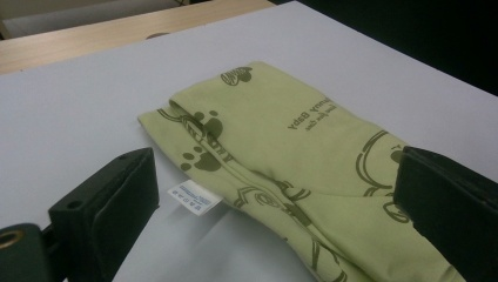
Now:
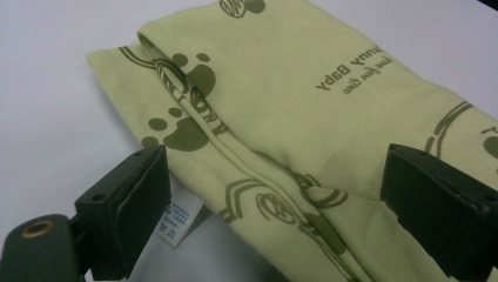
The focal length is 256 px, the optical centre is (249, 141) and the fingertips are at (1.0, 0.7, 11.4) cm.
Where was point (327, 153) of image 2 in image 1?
[296, 168]
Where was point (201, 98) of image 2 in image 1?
[214, 139]
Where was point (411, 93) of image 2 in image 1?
[349, 127]
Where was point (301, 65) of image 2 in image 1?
[277, 114]
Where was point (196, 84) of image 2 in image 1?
[210, 130]
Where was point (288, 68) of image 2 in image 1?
[269, 116]
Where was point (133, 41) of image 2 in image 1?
[165, 105]
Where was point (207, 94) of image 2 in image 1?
[218, 136]
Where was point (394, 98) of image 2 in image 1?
[337, 131]
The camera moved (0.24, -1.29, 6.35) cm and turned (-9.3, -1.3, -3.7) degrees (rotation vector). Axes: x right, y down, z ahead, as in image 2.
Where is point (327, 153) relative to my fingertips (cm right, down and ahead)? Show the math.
In image 1: (296, 168)
Lens distortion: small
With the camera's turn undone = (296, 168) rotated by (9.3, 1.3, 3.7) degrees = (301, 130)
Parallax in x = 301 - 327 = -26 px
Pixels from centre = 301 - 249 = 52 px
Depth = (focal length * move right - pixels from centre * move ahead) / parallax = (256 * 0.24 - 52 * 6.35) / (-26) = (61.44 - 330.2) / (-26) = -268.76 / (-26) = 10.3 cm
Right of the camera = (x - centre x) * depth / focal length = (327 - 249) * 10.3 / 256 = 3.1 cm
Down from the camera = (y - centre y) * depth / focal length = (153 - 141) * 10.3 / 256 = 0.5 cm
Offset = (right, down, depth) - fingertips = (3.1, 0.5, 10.3) - (1.0, 0.7, 11.4) = (2.1, -0.2, -1.1) cm
Would the fingertips close on that exact spot? maybe
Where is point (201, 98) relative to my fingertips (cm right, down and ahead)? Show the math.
In image 1: (214, 139)
Lens distortion: small
With the camera's turn undone = (214, 139) rotated by (9.3, 1.3, 3.7) degrees = (221, 95)
Parallax in x = 221 - 201 = 20 px
Pixels from centre = 221 - 249 = -28 px
Depth = (focal length * move right - pixels from centre * move ahead) / parallax = (256 * 0.24 - (-28) * 6.35) / 20 = (61.44 - (-177.8)) / 20 = 239.24 / 20 = 12.0 cm
Right of the camera = (x - centre x) * depth / focal length = (201 - 249) * 12.0 / 256 = -2.2 cm
Down from the camera = (y - centre y) * depth / focal length = (98 - 141) * 12.0 / 256 = -2.0 cm
Offset = (right, down, depth) - fingertips = (-2.2, -2.0, 12.0) - (1.0, 0.7, 11.4) = (-3.2, -2.7, 0.6) cm
Would the fingertips close on that exact spot? no
